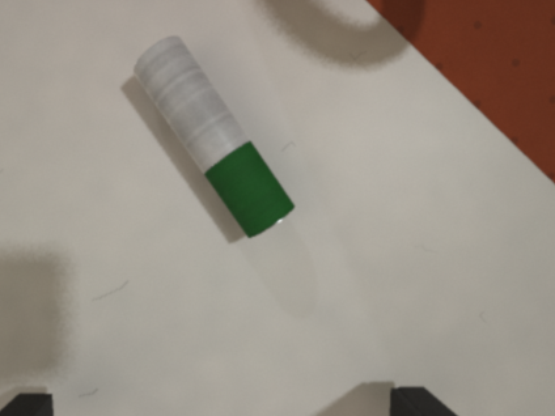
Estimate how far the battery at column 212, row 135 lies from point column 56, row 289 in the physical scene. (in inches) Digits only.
2.4
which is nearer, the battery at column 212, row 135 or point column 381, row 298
battery at column 212, row 135
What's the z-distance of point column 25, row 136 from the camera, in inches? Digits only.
4.0
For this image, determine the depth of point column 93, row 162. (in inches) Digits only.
4.1
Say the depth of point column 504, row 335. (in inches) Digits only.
4.7
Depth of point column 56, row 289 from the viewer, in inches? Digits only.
4.0
